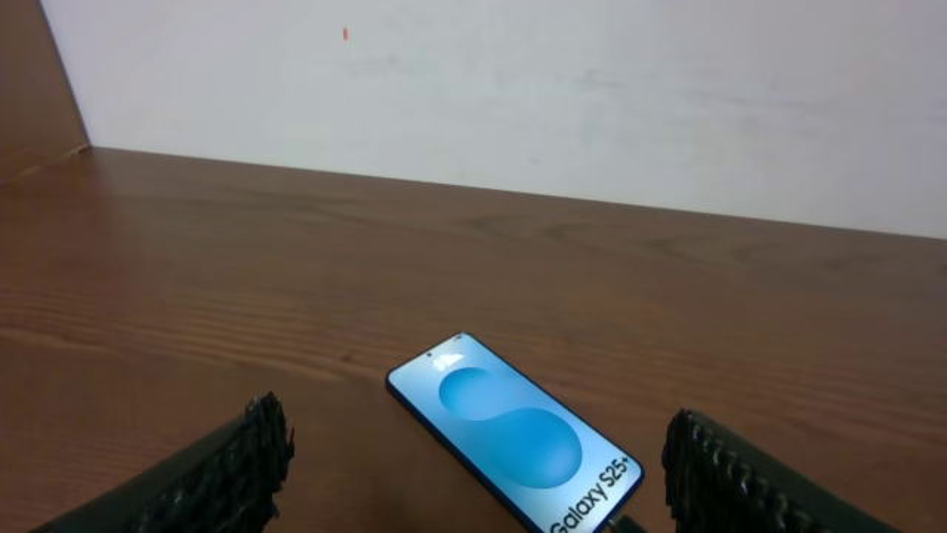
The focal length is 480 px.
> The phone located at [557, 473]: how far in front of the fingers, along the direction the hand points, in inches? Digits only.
4.6
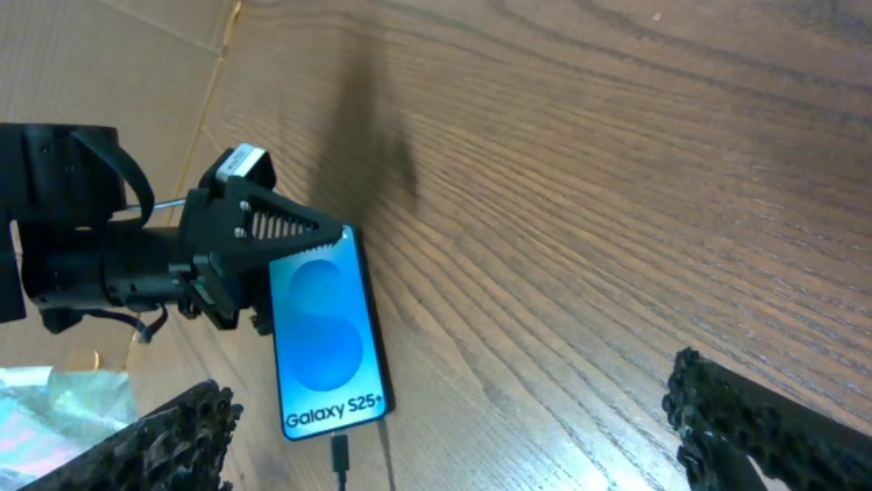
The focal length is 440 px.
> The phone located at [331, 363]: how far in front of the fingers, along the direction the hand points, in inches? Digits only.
7.0
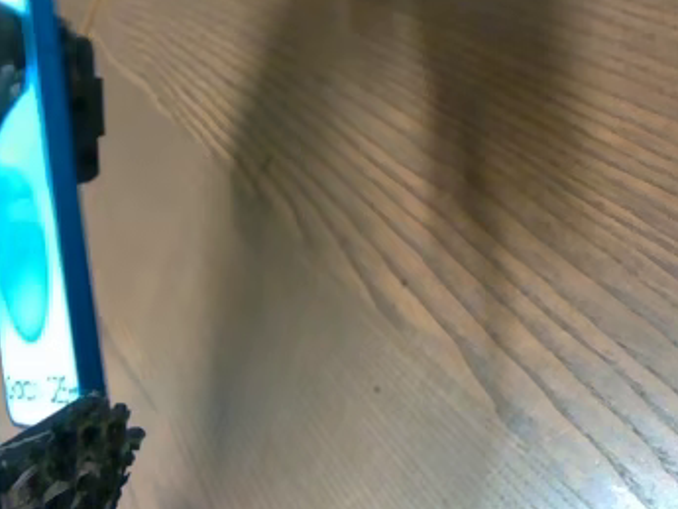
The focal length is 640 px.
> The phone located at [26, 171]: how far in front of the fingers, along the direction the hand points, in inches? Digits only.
3.9
